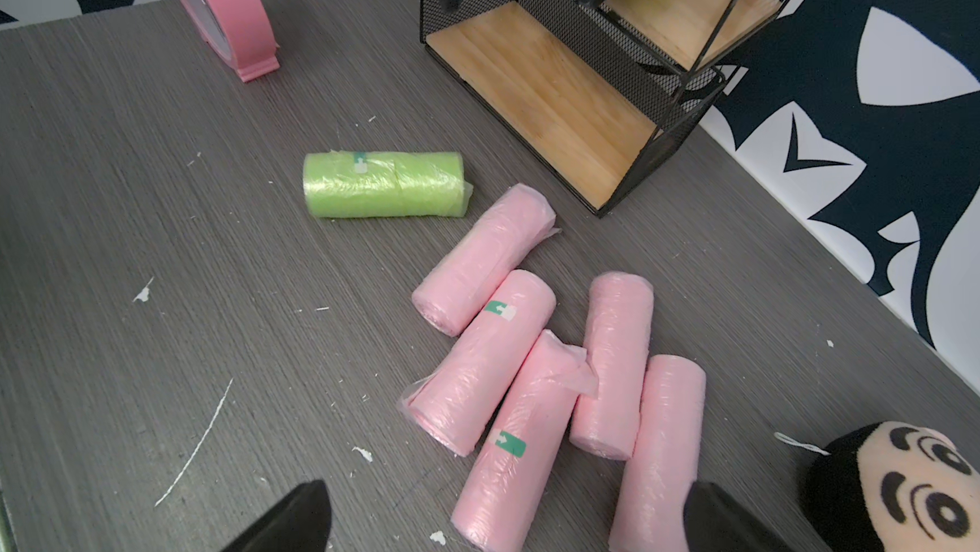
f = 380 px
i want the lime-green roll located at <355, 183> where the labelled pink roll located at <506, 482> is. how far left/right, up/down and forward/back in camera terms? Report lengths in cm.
right by 12.7 cm; down by 19.6 cm; back by 7.5 cm
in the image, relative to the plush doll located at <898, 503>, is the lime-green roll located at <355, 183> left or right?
left
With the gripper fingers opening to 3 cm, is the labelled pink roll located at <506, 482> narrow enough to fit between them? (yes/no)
no
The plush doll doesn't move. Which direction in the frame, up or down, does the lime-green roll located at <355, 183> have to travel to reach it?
down
